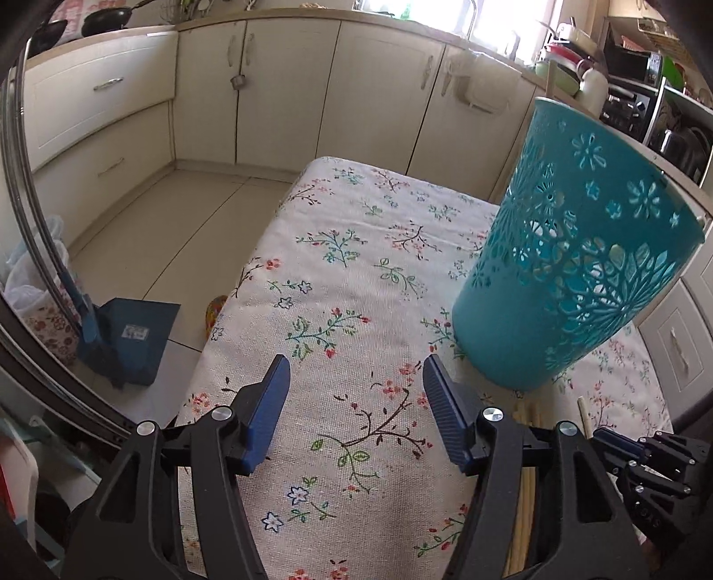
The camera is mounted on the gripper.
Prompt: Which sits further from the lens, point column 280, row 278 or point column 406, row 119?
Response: The more distant is point column 406, row 119.

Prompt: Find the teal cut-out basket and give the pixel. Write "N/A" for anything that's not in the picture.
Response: column 579, row 276

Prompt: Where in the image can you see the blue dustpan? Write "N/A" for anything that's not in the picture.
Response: column 129, row 335

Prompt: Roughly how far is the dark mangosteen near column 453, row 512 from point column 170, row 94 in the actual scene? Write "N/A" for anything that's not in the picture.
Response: N/A

